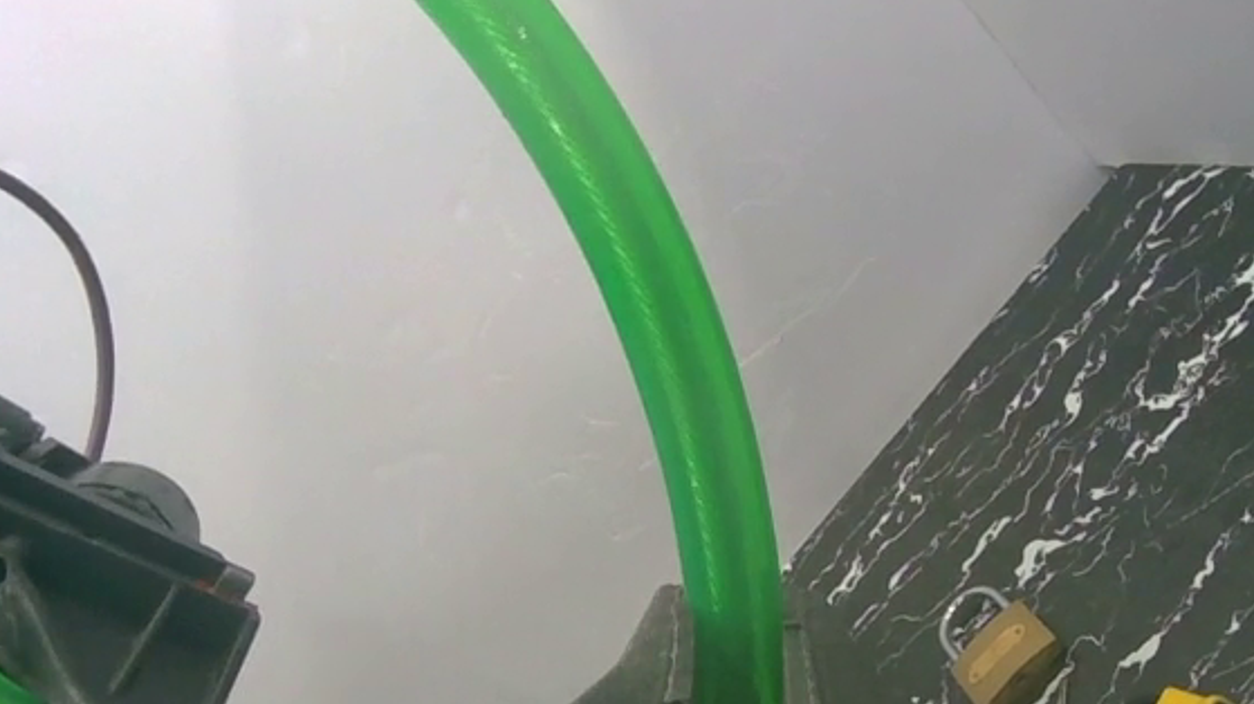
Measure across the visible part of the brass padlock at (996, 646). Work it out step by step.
Actual size ≈ 6.6 cm
Opposite edges: (954, 678), (1035, 617)
Apparent size = √((1035 − 954)² + (678 − 617)²) = 101 px
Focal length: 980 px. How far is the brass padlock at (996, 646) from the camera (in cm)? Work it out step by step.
Depth = focal length × actual size ÷ apparent size = 980 × 6.6 ÷ 101 = 64.0 cm
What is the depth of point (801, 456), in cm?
94.5
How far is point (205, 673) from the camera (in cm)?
27.1
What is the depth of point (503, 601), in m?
0.90
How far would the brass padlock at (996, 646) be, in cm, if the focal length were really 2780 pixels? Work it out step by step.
Depth = focal length × actual size ÷ apparent size = 2780 × 6.6 ÷ 101 = 181.7 cm
